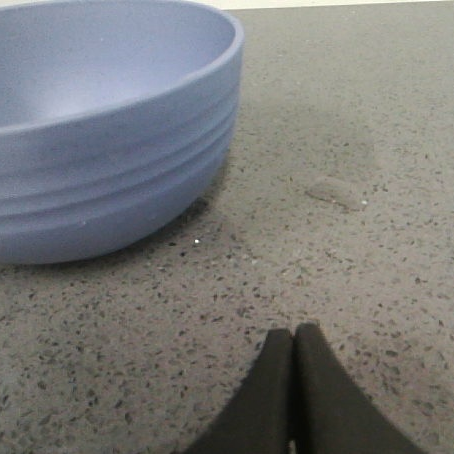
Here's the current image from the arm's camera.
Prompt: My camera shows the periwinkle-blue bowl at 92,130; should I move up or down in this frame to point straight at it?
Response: up

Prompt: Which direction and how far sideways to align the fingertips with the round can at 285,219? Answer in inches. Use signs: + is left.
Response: can't see any round can

